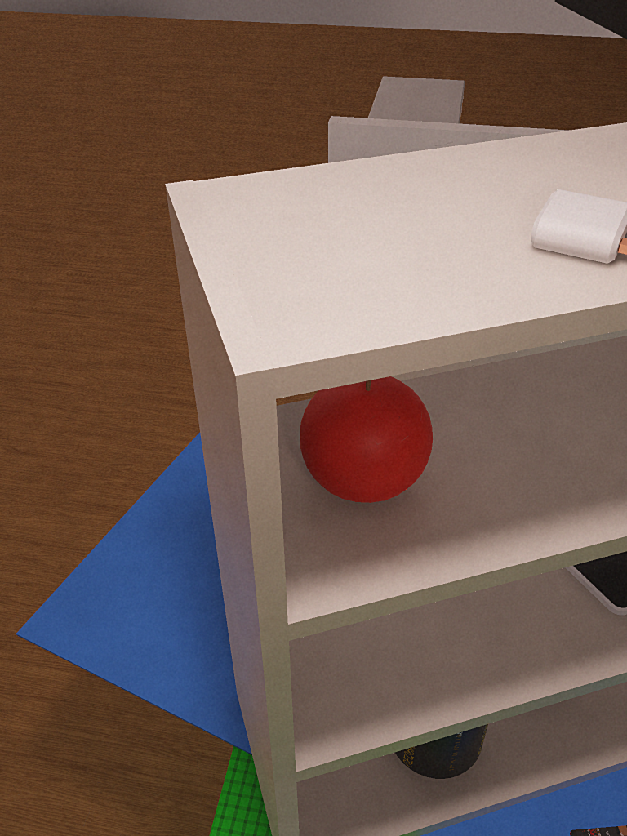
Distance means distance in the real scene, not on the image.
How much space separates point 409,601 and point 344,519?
2.39 inches

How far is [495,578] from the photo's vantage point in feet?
1.407

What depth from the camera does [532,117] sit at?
3.483m

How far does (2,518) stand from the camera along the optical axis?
1.749 meters

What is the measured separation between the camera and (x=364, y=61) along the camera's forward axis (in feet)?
13.363

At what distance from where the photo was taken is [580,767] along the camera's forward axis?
67.1 cm

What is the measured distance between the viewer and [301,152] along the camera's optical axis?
3223 millimetres

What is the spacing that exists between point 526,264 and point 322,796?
19.56 inches

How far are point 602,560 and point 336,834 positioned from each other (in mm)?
303

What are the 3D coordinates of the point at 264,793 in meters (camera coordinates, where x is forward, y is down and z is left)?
(0.637, 0.301, 0.040)

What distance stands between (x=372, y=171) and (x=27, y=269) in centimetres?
236.1

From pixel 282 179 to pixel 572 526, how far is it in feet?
0.815

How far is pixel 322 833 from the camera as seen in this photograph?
24.94 inches

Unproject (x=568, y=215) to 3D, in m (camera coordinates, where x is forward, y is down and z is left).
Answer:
(0.348, -0.089, -0.112)

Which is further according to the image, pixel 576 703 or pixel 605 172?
pixel 576 703

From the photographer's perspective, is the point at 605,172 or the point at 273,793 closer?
the point at 605,172

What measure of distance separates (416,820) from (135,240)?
7.705ft

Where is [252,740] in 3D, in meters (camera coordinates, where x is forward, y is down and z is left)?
(0.646, 0.263, 0.050)

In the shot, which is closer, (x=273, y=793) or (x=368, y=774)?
(x=273, y=793)

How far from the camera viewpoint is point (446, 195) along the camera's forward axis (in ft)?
1.303

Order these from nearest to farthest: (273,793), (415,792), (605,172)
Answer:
(605,172), (273,793), (415,792)

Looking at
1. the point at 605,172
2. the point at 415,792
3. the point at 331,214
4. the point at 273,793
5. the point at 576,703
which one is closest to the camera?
the point at 331,214

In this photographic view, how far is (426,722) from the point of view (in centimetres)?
53.1
